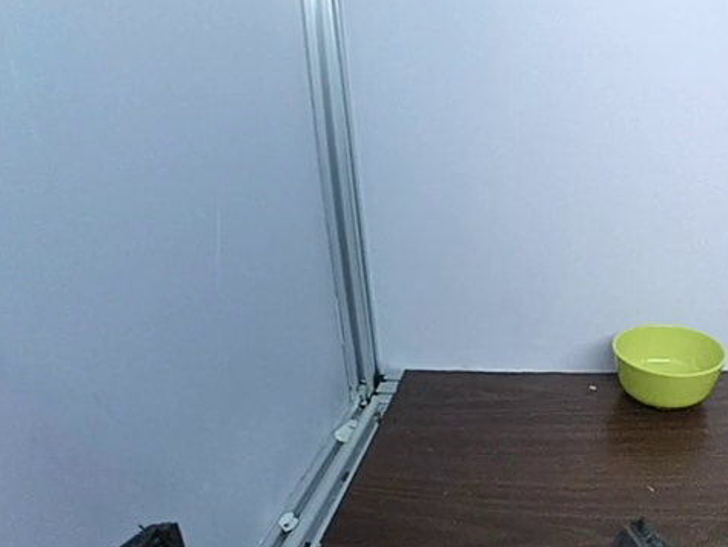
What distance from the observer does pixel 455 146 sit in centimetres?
49.7

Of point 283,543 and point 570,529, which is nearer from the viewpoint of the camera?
point 570,529

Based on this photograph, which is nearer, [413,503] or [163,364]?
[163,364]

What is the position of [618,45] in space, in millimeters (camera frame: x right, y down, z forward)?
(236, -219, 416)

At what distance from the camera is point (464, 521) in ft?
1.065

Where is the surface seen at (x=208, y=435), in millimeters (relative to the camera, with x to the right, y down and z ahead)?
(-105, 107, 324)

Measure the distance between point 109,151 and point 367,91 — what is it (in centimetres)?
31.4

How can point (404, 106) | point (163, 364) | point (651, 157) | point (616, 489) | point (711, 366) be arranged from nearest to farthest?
point (163, 364)
point (616, 489)
point (711, 366)
point (651, 157)
point (404, 106)

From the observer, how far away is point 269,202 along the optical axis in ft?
1.388

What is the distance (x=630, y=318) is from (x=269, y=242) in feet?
1.200

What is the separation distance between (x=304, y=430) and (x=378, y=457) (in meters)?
0.082

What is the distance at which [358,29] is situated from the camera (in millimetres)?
492

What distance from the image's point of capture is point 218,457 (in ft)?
1.091

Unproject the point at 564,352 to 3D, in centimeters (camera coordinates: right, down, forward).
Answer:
(21.3, 8.3, 51.6)

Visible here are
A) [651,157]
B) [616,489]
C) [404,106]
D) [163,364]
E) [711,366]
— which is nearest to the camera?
[163,364]

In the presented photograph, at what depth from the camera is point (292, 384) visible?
447mm

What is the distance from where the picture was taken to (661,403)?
1.285 feet

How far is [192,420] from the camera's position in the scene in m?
0.313

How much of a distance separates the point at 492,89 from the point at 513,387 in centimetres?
29.5

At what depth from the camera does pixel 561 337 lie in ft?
1.685

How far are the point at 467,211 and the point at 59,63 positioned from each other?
15.55 inches

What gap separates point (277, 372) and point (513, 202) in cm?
27.8

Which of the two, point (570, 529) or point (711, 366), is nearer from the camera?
point (570, 529)
